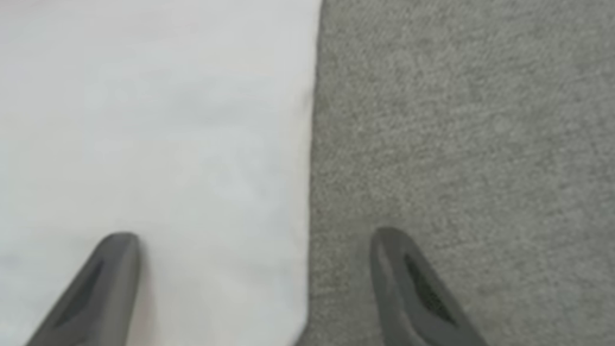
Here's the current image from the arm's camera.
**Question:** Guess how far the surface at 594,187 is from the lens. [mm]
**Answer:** 105 mm.

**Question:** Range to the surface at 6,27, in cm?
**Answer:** 12.1 cm.

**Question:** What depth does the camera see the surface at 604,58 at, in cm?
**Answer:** 11.1 cm.

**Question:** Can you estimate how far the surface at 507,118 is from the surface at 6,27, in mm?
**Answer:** 102 mm.

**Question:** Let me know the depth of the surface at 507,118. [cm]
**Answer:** 10.9 cm.

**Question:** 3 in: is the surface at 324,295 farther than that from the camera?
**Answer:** Yes.

